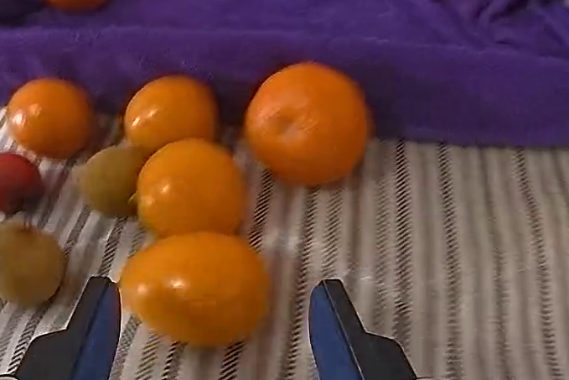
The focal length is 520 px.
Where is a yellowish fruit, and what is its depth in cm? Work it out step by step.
Location: (195, 287)
Edges: (194, 233), (194, 345)
Apparent size = 345 - 233 = 112 px
True size ~ 3.0 cm
Distance from the camera = focal length * true size / apparent size = 520 * 3.0 / 112 = 13.9 cm
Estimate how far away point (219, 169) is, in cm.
15.7
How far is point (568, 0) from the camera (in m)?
0.200
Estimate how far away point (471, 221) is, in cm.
15.7
